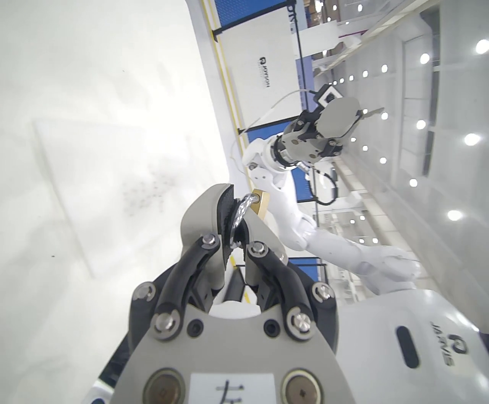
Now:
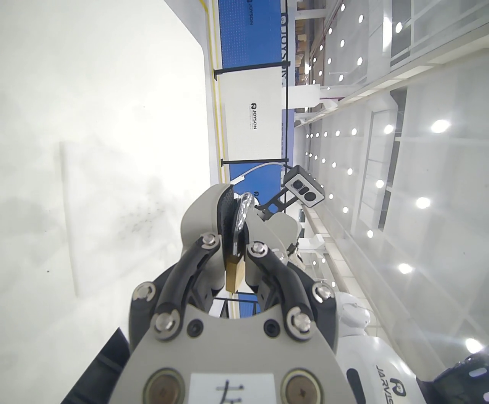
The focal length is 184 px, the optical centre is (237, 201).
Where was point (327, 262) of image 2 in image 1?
[367, 219]
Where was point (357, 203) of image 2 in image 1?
[396, 150]
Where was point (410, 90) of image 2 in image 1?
[443, 8]
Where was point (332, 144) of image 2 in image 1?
[361, 88]
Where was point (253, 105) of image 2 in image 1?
[262, 59]
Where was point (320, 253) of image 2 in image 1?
[358, 210]
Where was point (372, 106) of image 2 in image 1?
[402, 35]
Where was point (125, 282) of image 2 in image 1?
[144, 259]
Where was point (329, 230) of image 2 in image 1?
[365, 186]
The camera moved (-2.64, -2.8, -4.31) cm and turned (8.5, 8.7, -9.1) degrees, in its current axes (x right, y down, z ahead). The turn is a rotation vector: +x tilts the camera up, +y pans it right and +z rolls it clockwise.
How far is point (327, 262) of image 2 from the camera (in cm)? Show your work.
Match in image 1: (367, 219)
Lens distortion: small
With the camera's turn undone = (367, 219) rotated by (-8.5, -8.7, 9.1) degrees = (326, 262)
Disparity in x = 326 - 327 = -1 px, too small to triangulate
Depth by eye: about 610.2 cm
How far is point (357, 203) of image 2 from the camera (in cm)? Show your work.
Match in image 1: (396, 150)
Lens distortion: too large to triangulate
Depth by eye: about 533.0 cm
